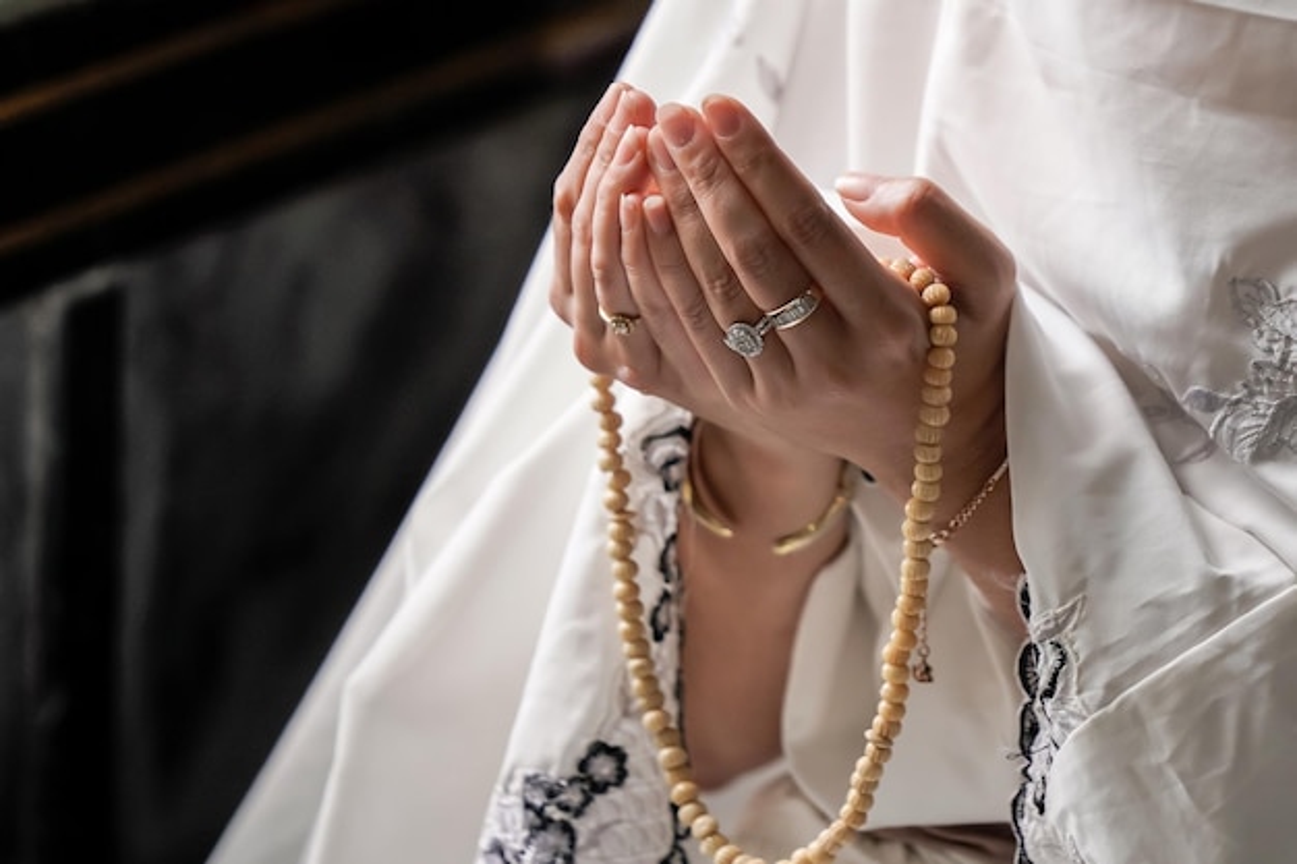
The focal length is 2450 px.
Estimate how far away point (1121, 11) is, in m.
0.823
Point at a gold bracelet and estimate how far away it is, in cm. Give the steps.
Pixel: (780, 541)
Edges: (688, 510), (840, 512)
Size in the image = √((840 − 688)² + (512 − 510)²) = 152 px
True size ≈ 5.8 cm
Depth = focal length × true size ÷ size in the image = 2450 × 5.8 ÷ 152 = 93.5 cm
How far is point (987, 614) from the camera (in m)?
0.922
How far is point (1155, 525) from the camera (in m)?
0.799
